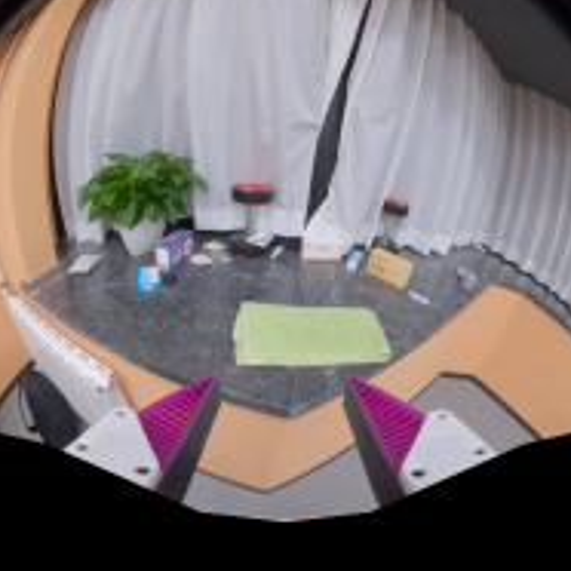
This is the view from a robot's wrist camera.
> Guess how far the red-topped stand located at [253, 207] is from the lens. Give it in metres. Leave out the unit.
0.996
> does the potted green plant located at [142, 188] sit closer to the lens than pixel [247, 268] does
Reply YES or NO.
YES.
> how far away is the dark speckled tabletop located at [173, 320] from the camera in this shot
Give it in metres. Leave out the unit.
0.675
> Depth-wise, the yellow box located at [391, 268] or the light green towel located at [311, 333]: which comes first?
light green towel
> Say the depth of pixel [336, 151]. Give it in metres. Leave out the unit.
0.942
